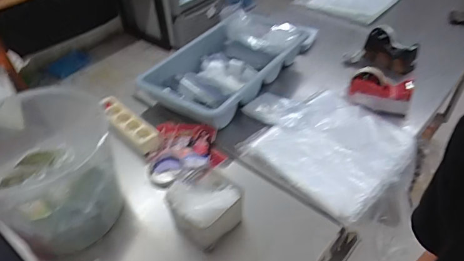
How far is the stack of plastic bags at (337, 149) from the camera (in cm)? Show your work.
Edge pixels: (246, 140), (395, 221)
Real span ≈ 40.7 cm
Apparent span = √((395 - 246)² + (221 - 140)²) = 170 px
Focal length ≈ 350 px
Distance from the camera = focal length × real span / apparent span = 350 × 40.7 / 170 = 83.8 cm
